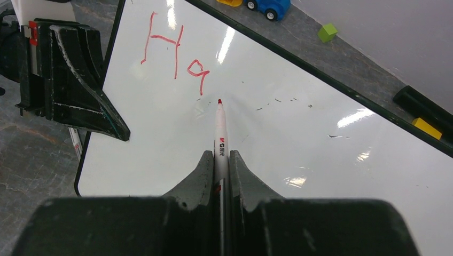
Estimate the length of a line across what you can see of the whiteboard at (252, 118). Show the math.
Physical size ≈ 30.0 cm
Edge pixels: (106, 93), (438, 150)
Size in the image = sqrt((438 - 106)^2 + (150 - 93)^2) = 337 px
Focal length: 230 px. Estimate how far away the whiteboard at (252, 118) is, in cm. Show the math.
Depth = focal length * physical size / size in the image = 230 * 30.0 / 337 = 20.5 cm
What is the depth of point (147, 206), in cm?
3.4
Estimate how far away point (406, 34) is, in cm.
41.9
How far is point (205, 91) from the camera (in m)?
0.210
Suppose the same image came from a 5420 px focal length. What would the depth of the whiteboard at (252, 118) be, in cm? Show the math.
Depth = focal length * physical size / size in the image = 5420 * 30.0 / 337 = 482.5 cm
